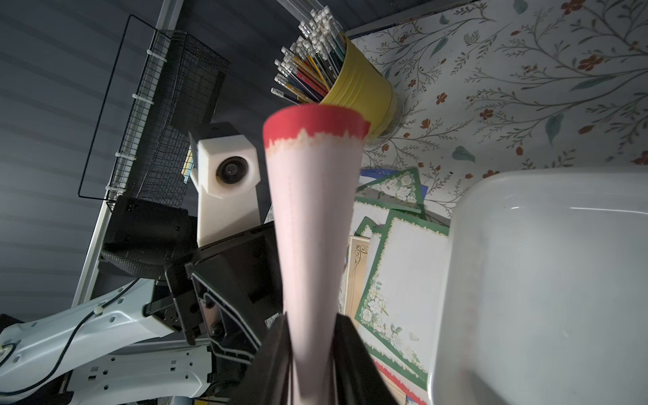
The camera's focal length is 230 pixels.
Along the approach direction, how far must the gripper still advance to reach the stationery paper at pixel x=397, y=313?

About 6.0 in.

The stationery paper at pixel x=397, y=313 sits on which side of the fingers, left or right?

right

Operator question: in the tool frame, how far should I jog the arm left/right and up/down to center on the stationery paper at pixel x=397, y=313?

Right 4.4 in, then down 7.1 in.

